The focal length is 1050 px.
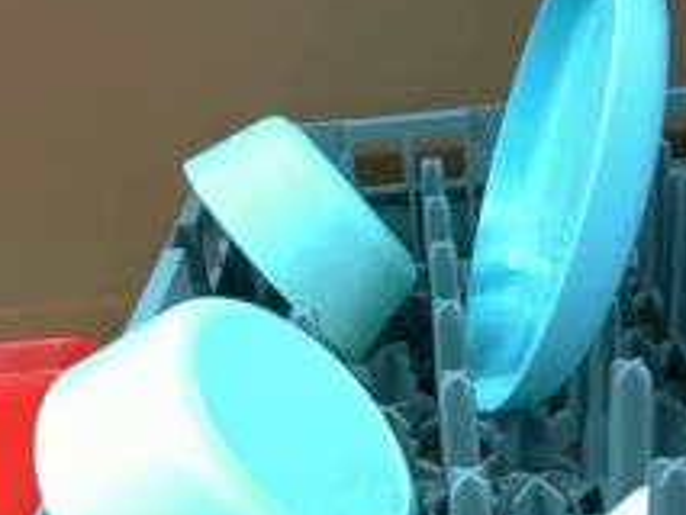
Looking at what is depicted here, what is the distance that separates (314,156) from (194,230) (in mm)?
62

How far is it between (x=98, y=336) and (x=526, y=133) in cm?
26.4

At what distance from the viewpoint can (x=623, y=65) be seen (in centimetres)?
33.5

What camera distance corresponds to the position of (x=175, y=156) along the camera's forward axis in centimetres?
60.5

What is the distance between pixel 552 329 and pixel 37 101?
1.209ft

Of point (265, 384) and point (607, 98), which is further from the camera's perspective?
point (607, 98)

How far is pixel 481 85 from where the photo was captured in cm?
58.5

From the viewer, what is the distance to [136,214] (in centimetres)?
62.0

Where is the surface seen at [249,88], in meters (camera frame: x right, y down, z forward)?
(-0.054, -0.094, 0.589)

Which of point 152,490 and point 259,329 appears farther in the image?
point 259,329

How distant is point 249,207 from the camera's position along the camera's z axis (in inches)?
16.48

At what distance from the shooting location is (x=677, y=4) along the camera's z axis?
0.568 metres

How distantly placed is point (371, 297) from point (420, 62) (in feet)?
0.616

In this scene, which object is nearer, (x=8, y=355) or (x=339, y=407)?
(x=339, y=407)

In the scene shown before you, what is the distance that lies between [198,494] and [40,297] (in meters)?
0.416

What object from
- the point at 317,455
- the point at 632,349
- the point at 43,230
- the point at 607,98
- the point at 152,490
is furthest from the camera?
the point at 43,230

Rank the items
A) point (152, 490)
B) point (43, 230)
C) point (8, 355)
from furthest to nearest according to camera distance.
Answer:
1. point (43, 230)
2. point (8, 355)
3. point (152, 490)

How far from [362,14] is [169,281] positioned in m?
0.236

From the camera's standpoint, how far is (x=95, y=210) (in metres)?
0.619

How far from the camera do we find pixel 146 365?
0.912 ft

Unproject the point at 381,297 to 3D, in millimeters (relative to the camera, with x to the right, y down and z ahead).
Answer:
(15, 17, 447)

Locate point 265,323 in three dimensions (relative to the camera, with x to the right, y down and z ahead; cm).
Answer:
(-2.4, 2.0, 32.0)

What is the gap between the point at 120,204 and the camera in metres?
0.617
